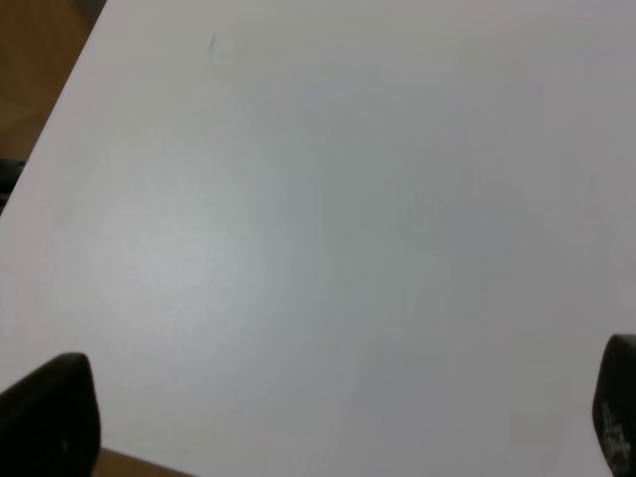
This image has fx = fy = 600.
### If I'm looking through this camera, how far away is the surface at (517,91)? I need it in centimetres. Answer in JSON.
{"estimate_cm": 37}

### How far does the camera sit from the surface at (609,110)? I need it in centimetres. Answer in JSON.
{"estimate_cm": 36}

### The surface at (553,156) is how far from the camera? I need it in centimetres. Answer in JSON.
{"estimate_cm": 35}

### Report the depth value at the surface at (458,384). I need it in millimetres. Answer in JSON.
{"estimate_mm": 310}

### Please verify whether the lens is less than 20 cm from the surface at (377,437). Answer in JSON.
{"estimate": false}

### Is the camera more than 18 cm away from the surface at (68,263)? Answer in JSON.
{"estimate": true}

